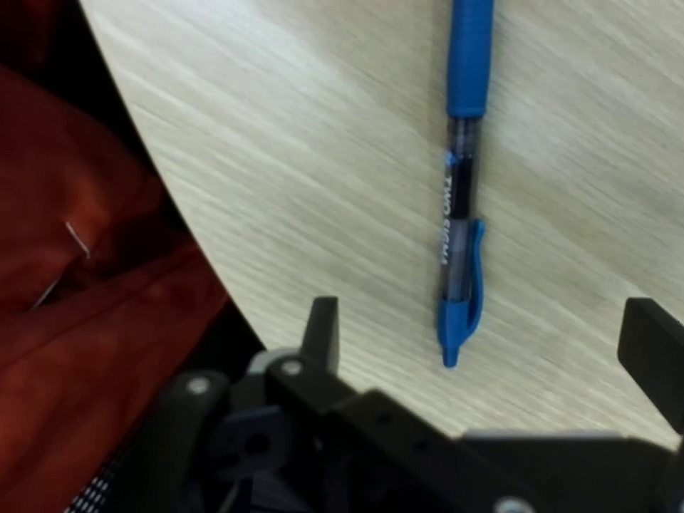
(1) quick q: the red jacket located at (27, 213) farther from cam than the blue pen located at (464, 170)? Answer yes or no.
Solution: Yes.
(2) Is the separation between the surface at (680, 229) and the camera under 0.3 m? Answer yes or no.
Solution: Yes.
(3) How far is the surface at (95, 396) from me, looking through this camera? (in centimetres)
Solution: 24 cm.
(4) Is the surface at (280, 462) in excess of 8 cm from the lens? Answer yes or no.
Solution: Yes.
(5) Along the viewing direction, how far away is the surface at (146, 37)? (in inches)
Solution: 6 in.
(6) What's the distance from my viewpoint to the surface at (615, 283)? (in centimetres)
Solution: 17 cm.
